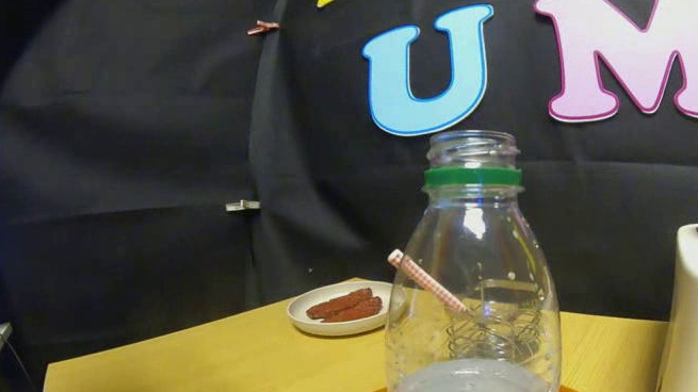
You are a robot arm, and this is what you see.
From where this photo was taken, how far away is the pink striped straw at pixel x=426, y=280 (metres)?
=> 0.091 metres
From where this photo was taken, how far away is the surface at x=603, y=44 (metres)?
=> 0.399 metres
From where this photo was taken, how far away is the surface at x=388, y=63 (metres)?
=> 0.763 metres
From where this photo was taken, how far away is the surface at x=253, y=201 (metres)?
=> 1.136 metres
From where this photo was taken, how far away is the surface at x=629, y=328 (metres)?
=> 0.283 metres
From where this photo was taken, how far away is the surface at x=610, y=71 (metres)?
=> 0.397 metres
